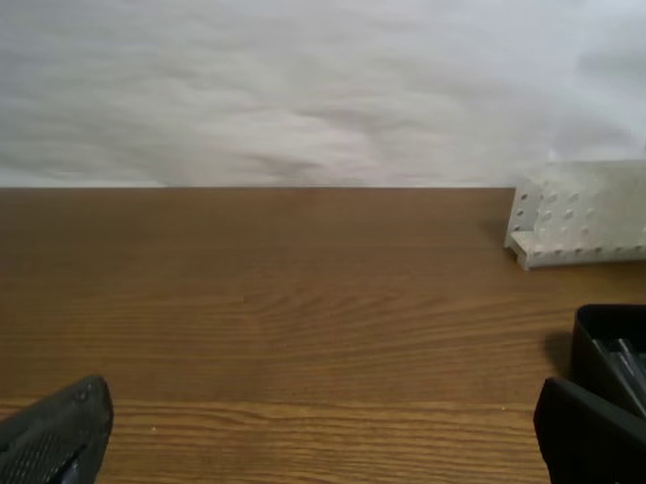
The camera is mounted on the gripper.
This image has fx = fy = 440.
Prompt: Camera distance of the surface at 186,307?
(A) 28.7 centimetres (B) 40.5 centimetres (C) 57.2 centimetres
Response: (B)

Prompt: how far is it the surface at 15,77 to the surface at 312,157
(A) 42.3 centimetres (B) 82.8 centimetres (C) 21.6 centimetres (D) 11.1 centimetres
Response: (A)

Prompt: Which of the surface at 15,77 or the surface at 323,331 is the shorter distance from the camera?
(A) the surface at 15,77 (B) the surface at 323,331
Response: (B)

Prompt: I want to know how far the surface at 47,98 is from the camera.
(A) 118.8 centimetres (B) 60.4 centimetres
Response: (B)

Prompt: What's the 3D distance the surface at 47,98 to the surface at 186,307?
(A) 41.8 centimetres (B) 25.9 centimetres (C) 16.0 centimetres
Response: (A)

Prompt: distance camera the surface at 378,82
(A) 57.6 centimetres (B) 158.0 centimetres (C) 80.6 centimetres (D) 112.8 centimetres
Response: (A)

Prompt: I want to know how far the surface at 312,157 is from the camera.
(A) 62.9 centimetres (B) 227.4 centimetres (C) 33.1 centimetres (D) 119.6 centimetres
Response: (A)

